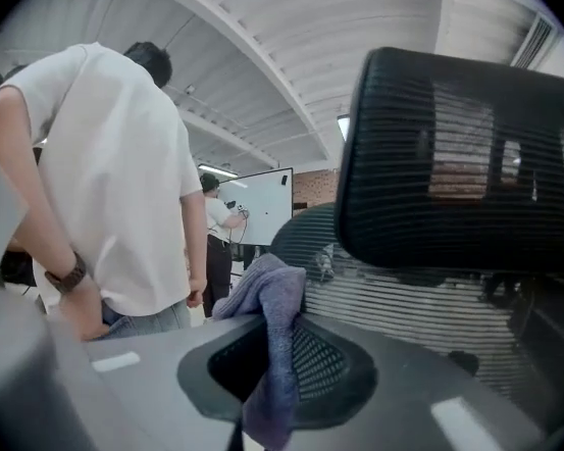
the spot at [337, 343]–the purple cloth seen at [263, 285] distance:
5.2 cm.
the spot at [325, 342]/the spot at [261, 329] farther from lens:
The spot at [261, 329].
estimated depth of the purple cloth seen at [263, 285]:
9.0 cm.
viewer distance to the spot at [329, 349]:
5.6 cm.
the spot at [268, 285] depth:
9.0 cm.
